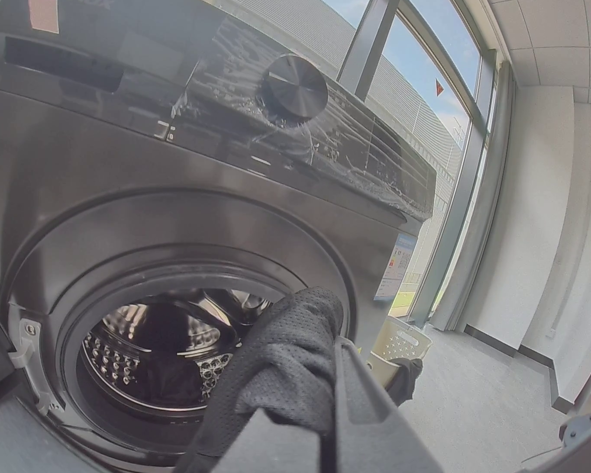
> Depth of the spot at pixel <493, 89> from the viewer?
146.8 cm
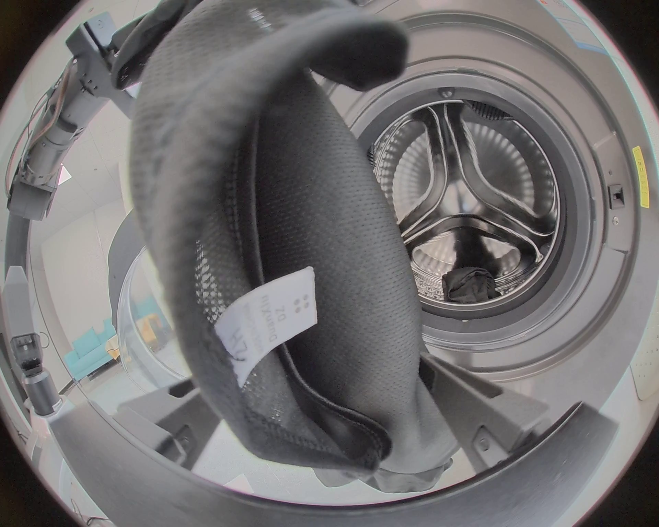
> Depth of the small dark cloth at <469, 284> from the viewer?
29.2 cm
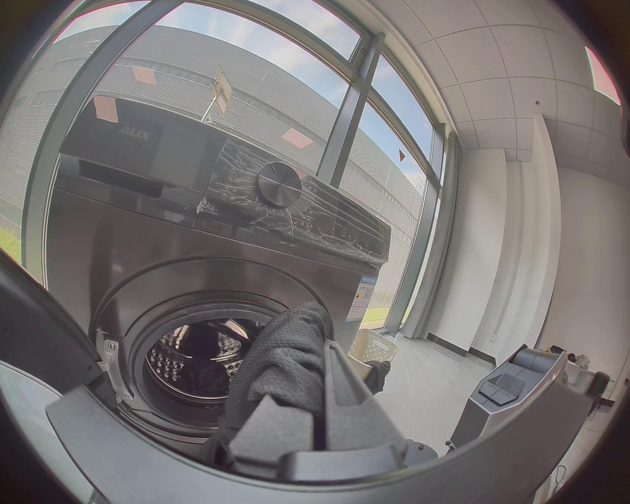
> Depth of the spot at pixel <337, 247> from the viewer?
28.7 cm
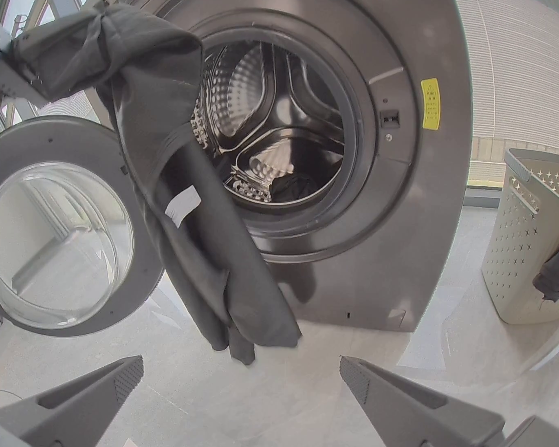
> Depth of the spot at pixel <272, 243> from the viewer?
41.2 cm
